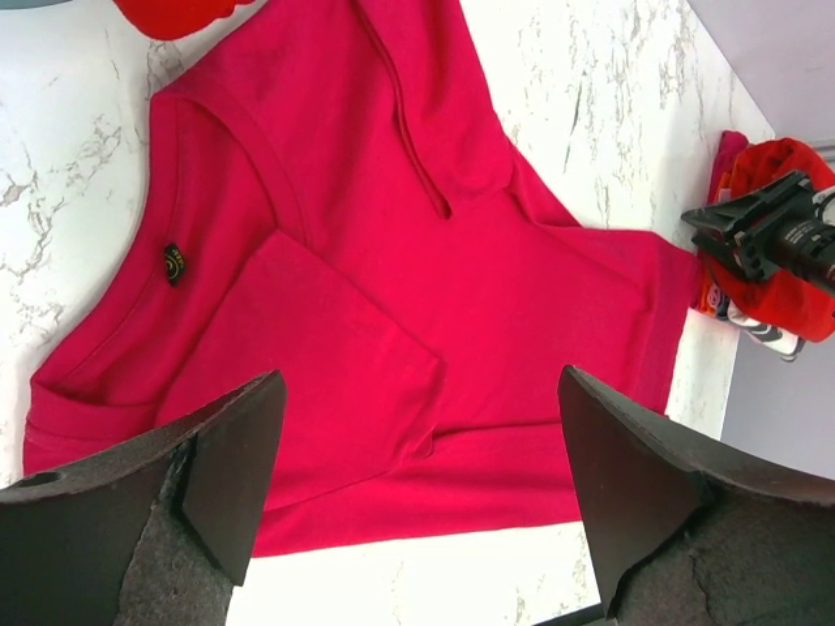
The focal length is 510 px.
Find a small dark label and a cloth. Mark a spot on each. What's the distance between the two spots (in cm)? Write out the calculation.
Small dark label: pixel (175, 264), depth ~ 24.9 cm
Cloth: pixel (375, 251), depth ~ 33.6 cm
Offset in the image plane ~ 9.1 cm
Depth offset = 33.6 - 24.9 = 8.7 cm
Straight-line distance = sqrt(offset in the image plane**2 + depth offset**2) = sqrt(9.1**2 + 8.7**2) = 12.6 cm
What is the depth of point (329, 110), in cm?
30.5
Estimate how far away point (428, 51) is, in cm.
33.4
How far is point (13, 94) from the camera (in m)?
0.21
